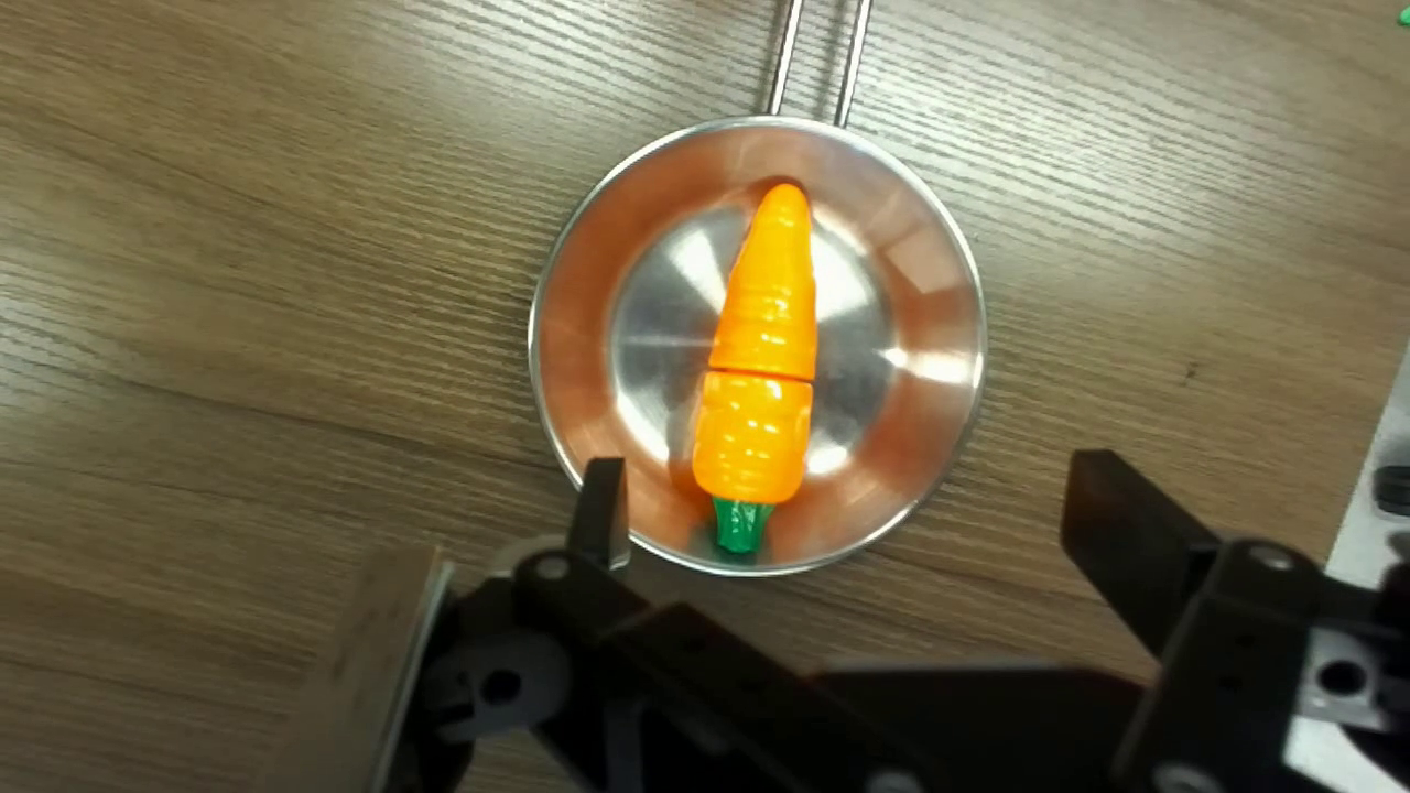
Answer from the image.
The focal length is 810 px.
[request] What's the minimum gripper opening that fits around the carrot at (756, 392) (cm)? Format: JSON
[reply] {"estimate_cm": 3.2}
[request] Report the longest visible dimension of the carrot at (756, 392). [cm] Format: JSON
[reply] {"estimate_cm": 11.4}
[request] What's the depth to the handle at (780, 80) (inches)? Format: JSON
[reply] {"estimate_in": 10.2}
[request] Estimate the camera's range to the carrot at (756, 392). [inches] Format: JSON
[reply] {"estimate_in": 9.4}
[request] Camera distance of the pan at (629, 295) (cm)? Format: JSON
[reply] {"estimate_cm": 26.4}
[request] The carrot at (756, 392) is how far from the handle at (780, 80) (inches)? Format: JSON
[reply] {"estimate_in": 4.0}
